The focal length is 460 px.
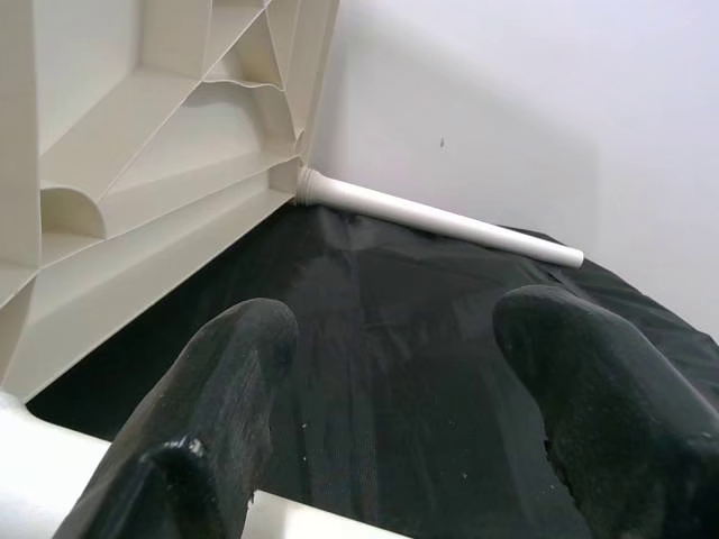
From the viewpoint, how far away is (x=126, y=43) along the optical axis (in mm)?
229

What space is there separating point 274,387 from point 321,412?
14.0 centimetres

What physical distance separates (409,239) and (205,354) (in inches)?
19.13

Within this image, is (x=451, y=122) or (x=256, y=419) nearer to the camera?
(x=256, y=419)

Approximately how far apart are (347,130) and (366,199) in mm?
158

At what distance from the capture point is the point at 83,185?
19.3cm

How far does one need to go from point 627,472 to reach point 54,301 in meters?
0.255

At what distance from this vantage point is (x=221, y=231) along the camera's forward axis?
397 millimetres

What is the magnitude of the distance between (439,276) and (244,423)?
1.216 ft

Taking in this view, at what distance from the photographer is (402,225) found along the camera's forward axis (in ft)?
1.990

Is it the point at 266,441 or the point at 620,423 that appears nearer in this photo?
the point at 620,423

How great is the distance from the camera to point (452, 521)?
17.5 cm

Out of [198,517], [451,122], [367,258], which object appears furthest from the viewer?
[451,122]

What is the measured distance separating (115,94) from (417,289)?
0.846 feet

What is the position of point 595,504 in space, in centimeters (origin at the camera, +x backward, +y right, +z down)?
(-6.8, 3.6, 3.7)

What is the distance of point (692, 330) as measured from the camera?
0.465 metres

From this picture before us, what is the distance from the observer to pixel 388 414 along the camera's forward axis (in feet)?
0.741

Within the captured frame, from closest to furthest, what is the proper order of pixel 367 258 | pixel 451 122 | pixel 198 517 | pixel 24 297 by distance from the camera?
pixel 198 517 → pixel 24 297 → pixel 367 258 → pixel 451 122

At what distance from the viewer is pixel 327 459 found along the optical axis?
19.4 cm

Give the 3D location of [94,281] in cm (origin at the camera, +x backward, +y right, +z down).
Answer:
(-26.0, -15.2, 1.3)

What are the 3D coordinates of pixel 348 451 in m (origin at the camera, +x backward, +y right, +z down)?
(-0.200, -0.004, 0.085)

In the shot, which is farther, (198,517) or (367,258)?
(367,258)

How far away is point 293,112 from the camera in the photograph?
0.517 m
